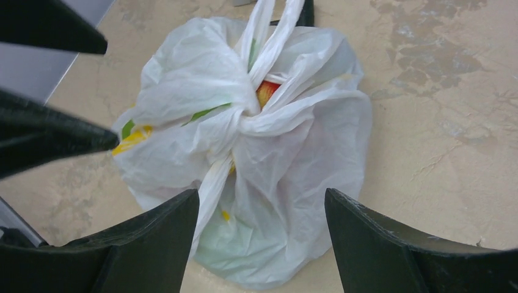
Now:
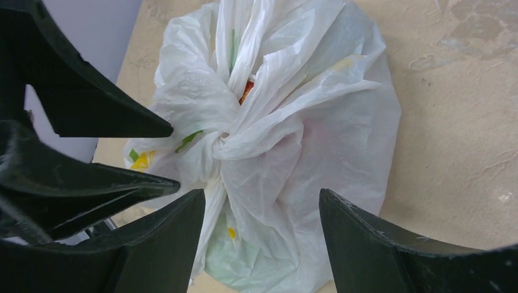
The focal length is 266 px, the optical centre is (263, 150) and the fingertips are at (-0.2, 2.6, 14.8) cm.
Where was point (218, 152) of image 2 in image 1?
[249, 125]
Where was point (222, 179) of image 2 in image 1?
[233, 159]
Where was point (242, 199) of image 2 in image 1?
[255, 175]
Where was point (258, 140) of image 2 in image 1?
[289, 119]
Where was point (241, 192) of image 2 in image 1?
[257, 168]
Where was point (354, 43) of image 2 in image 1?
[348, 65]
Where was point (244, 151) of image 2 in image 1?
[275, 127]
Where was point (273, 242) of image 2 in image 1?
[266, 222]
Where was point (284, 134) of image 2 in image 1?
[305, 119]
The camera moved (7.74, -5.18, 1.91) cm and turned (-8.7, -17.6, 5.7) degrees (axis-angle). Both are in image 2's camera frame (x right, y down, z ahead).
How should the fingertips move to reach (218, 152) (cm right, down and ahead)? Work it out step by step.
Match in image 1: (249, 125)
Lens distortion: small
Without the rotation = (249, 125) rotated by (8.7, 17.6, -5.7) degrees = (328, 79)
Shift in x = 328 - 218 = 110 px
Pixels from centre = 328 - 263 = 65 px
Depth = (focal length · move right - pixels from centre · move ahead) / shift = (266 · 7.74 - 65 · 1.91) / 110 = (2058.84 - 124.15) / 110 = 1934.69 / 110 = 17.6 cm
Right of the camera = (x - centre x) · depth / focal length = (218 - 263) · 17.6 / 266 = -3.0 cm
Down from the camera = (y - centre y) · depth / focal length = (152 - 150) · 17.6 / 266 = 0.1 cm
Offset = (right, down, depth) - fingertips = (-3.0, 0.1, 17.6) - (-0.2, 2.6, 14.8) = (-2.8, -2.5, 2.8) cm
Is that point where the fingertips would close? no
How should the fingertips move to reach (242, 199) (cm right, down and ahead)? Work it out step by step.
Match in image 1: (255, 175)
Lens distortion: small
Without the rotation = (255, 175) rotated by (8.7, 17.6, -5.7) degrees = (339, 131)
Shift in x = 339 - 242 = 97 px
Pixels from centre = 339 - 263 = 76 px
Depth = (focal length · move right - pixels from centre · move ahead) / shift = (266 · 7.74 - 76 · 1.91) / 97 = (2058.84 - 145.16) / 97 = 1913.68 / 97 = 19.7 cm
Right of the camera = (x - centre x) · depth / focal length = (242 - 263) · 19.7 / 266 = -1.6 cm
Down from the camera = (y - centre y) · depth / focal length = (199 - 150) · 19.7 / 266 = 3.6 cm
Offset = (right, down, depth) - fingertips = (-1.6, 3.6, 19.7) - (-0.2, 2.6, 14.8) = (-1.4, 1.0, 4.9) cm
Is that point where the fingertips would close? no
